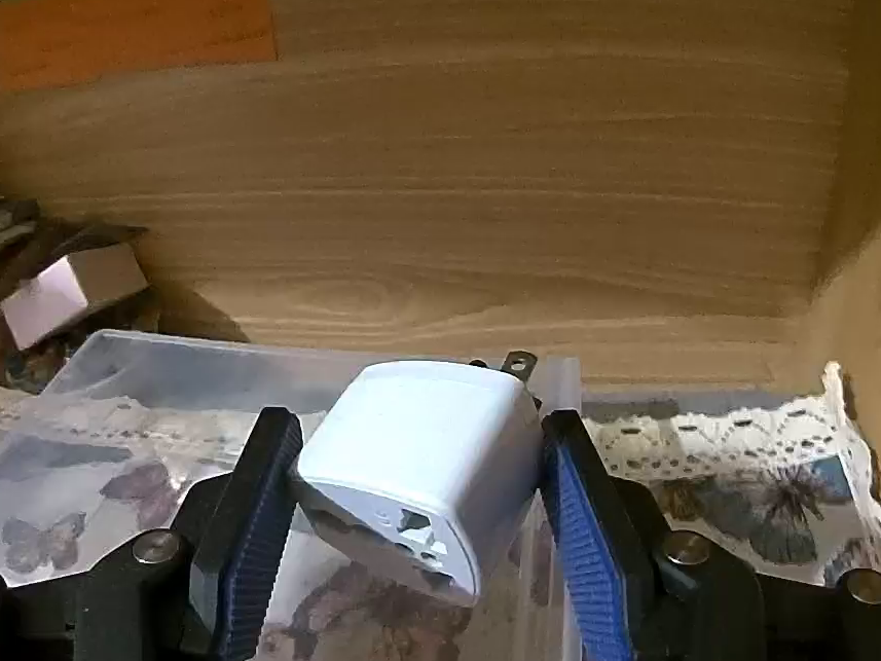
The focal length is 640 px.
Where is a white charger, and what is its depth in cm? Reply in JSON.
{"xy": [417, 475], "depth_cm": 9.3}
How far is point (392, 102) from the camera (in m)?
0.330
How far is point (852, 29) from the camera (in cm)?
26.2
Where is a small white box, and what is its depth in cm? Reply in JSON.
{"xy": [85, 281], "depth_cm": 33.8}
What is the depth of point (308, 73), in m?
0.328
